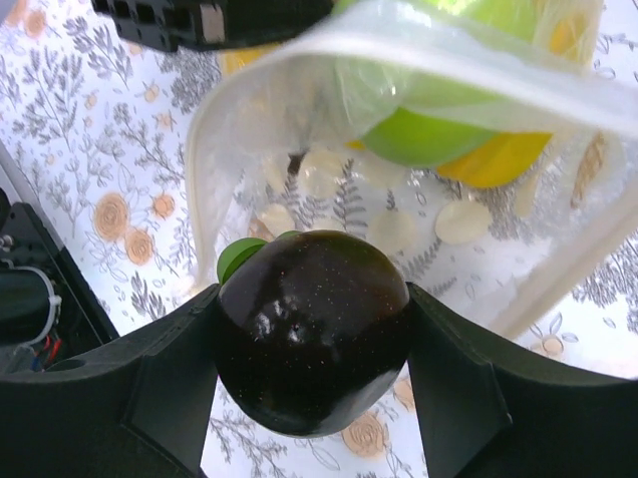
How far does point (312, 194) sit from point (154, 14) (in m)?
0.147

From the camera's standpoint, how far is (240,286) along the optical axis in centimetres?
11.5

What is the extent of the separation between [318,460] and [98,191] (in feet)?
0.893

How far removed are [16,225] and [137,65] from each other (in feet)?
0.615

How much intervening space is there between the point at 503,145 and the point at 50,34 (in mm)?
411

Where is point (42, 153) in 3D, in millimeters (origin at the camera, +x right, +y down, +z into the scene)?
(-256, -79, 362)

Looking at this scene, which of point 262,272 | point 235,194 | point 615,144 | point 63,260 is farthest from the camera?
point 63,260

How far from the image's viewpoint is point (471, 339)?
91mm

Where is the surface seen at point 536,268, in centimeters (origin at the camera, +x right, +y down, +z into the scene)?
(11.6, 1.5, 20.8)

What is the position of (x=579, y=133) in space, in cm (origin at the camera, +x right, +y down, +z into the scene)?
(13.6, -5.5, 20.5)

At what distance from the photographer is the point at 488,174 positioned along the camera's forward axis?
20.5 cm

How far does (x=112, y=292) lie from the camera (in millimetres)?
318

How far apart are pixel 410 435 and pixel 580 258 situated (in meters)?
0.135

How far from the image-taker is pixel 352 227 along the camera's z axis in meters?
0.247

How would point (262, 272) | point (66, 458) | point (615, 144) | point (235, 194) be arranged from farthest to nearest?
point (235, 194) > point (615, 144) > point (262, 272) > point (66, 458)

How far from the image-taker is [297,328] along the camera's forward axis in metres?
0.104

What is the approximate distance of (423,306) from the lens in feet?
0.389

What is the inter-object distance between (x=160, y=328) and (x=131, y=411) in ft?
0.100

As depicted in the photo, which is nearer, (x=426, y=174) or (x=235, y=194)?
(x=426, y=174)

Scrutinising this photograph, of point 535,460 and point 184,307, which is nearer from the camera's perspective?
point 535,460

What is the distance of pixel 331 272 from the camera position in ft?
0.363

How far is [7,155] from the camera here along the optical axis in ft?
1.257

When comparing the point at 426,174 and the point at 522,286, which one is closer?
the point at 522,286
